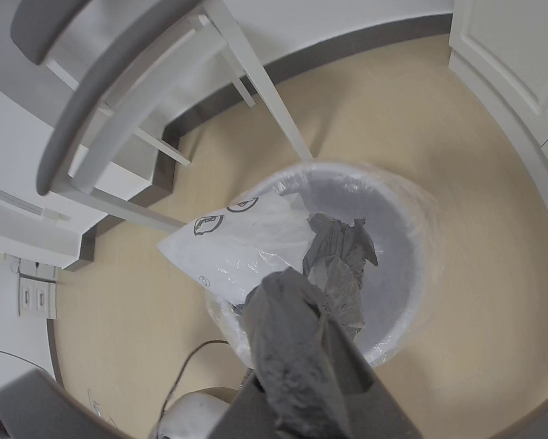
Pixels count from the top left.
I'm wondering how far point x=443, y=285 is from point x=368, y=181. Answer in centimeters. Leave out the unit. 31.2
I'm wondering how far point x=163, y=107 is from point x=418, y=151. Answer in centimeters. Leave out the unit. 88.4
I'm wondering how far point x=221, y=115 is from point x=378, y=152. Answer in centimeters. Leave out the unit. 62.6
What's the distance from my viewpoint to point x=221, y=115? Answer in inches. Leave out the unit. 29.7
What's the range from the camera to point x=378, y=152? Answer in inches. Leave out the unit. 17.0
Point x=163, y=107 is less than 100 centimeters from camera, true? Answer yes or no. Yes
